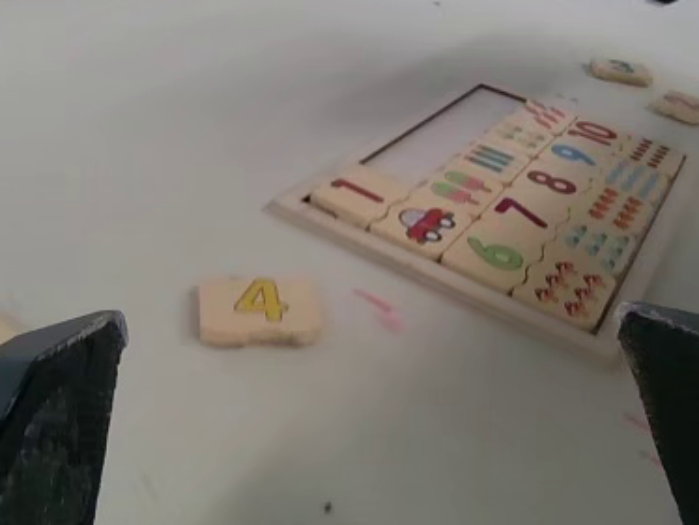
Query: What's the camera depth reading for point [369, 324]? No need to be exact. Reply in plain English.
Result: From the viewpoint of this photo, point [369, 324] is 9 inches away.
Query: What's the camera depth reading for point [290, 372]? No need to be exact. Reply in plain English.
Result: From the viewpoint of this photo, point [290, 372] is 8 inches away.
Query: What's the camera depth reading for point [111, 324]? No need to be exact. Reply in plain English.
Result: From the viewpoint of this photo, point [111, 324] is 4 inches away.
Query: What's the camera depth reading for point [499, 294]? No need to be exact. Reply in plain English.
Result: From the viewpoint of this photo, point [499, 294] is 10 inches away.
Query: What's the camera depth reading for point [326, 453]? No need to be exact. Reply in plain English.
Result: From the viewpoint of this photo, point [326, 453] is 7 inches away.
